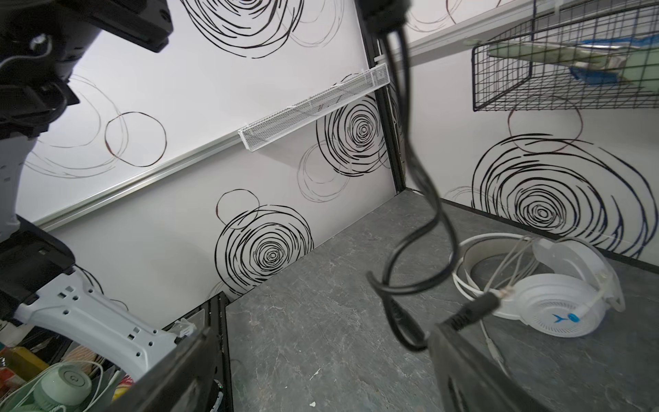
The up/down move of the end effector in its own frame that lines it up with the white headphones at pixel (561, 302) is 16.5 centimetres down.
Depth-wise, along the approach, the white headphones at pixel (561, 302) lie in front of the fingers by 15.9 centimetres.
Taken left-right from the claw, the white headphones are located 32.9 centimetres right.
